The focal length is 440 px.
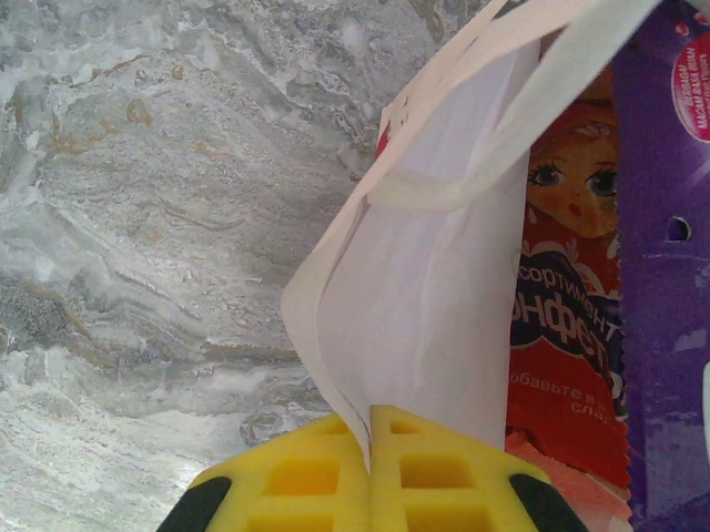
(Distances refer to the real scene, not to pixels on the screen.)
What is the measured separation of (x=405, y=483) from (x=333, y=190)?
0.766 ft

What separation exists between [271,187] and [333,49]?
0.318 feet

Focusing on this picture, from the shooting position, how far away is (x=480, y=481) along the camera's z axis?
61 millimetres

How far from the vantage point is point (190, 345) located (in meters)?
0.28

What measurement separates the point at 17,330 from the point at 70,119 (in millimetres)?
131

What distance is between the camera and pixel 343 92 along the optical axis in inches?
11.04

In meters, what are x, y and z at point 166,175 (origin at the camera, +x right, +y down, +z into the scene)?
(-0.119, -0.056, 0.267)

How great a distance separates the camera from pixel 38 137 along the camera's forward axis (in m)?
0.25

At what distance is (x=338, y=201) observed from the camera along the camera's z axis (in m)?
0.29

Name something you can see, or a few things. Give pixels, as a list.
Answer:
- paper bag (432,309)

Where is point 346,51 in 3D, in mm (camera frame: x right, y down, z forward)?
(-9, -138, 278)

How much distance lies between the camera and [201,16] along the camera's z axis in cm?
26.1

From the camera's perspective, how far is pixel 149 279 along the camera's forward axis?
27.1cm

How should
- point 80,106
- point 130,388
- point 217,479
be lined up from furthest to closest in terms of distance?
point 130,388 → point 80,106 → point 217,479

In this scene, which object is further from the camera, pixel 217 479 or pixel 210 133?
pixel 210 133

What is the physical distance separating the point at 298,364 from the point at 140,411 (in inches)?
4.14

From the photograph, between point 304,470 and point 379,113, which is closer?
point 304,470

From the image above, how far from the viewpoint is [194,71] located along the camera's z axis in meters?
0.26
